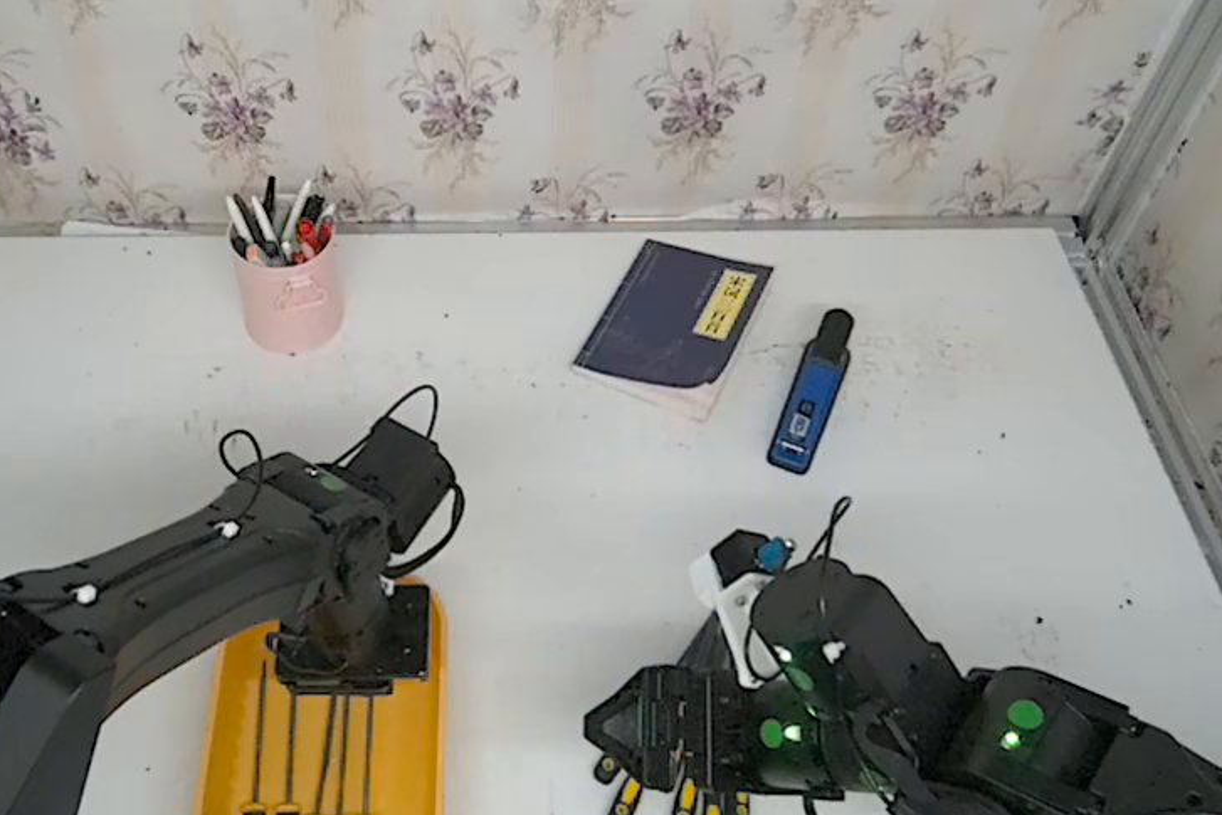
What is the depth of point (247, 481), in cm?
66.3
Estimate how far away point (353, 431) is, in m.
0.77
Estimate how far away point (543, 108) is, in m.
1.17
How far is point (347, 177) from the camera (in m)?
1.23
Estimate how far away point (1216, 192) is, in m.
1.11
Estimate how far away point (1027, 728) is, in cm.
55.9
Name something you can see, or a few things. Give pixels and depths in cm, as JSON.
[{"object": "blue black handheld device", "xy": [812, 395], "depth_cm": 106.0}, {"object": "pink pen cup", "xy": [306, 303], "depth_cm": 106.9}, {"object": "dark blue notebook", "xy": [669, 333], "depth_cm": 113.1}]
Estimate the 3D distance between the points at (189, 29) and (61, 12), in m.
0.11
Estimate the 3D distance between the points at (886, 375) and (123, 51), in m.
0.75
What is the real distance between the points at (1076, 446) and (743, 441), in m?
0.29
